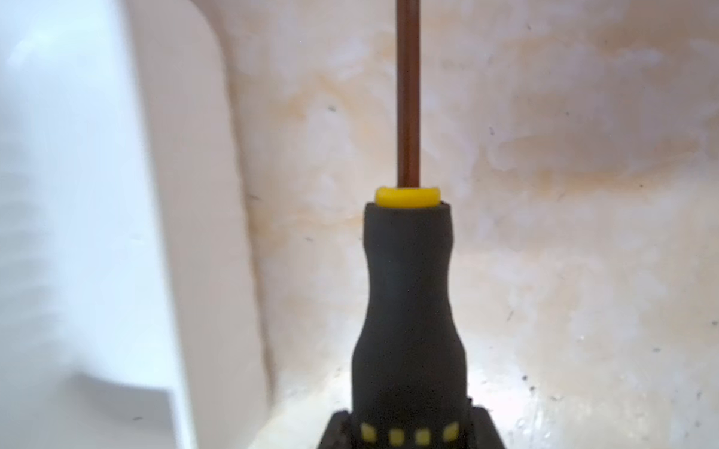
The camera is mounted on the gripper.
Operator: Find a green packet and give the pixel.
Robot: I can't see the green packet here.
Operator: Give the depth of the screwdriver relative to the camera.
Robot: 0.079 m
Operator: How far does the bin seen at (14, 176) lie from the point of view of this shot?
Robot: 0.236 m
